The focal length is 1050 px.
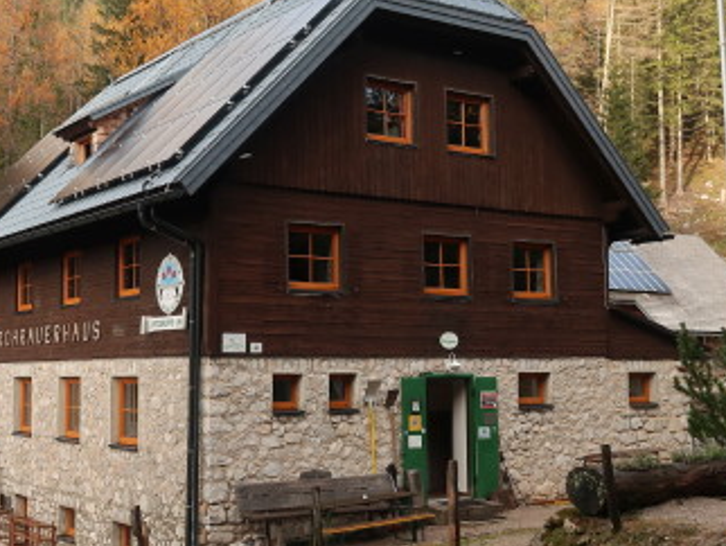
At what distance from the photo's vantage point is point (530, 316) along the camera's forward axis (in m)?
21.4

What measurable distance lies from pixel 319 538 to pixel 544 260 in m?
8.29

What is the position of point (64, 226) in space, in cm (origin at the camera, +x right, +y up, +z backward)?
(-563, 87, -1943)

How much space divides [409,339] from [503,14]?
21.3 ft

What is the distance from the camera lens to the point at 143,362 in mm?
18443

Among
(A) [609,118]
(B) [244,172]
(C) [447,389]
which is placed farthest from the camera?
(A) [609,118]

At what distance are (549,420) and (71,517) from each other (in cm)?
984

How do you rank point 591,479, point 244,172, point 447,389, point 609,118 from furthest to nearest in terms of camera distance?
point 609,118, point 447,389, point 244,172, point 591,479

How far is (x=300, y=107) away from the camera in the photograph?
18.4 metres

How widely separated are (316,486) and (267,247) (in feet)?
13.4

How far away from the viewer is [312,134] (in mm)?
18526

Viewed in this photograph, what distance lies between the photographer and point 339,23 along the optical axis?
1773 cm

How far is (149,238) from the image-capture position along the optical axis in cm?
1851

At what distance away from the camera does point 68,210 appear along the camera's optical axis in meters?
19.7

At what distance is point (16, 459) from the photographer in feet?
76.2

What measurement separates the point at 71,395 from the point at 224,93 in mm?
7324

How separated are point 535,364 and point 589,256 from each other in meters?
2.79

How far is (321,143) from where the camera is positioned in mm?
18636

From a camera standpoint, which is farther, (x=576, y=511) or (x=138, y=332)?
(x=138, y=332)

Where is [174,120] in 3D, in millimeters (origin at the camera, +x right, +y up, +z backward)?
(-3504, 2835, -19373)

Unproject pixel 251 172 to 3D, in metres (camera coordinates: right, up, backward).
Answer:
(-1.90, 1.71, -17.82)

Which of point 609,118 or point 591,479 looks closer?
point 591,479

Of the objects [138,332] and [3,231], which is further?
[3,231]
